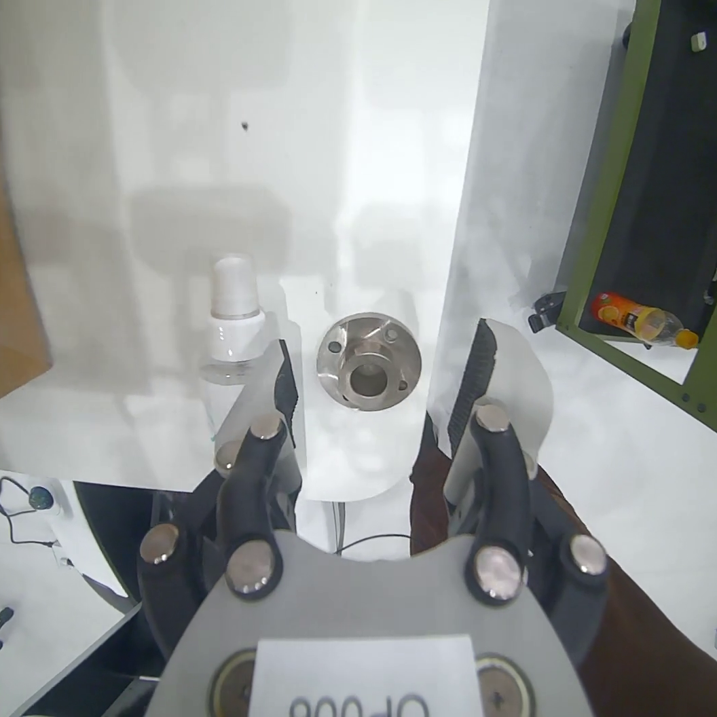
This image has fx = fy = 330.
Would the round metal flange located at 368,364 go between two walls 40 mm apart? no
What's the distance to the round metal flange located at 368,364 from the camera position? It's 158 mm away.
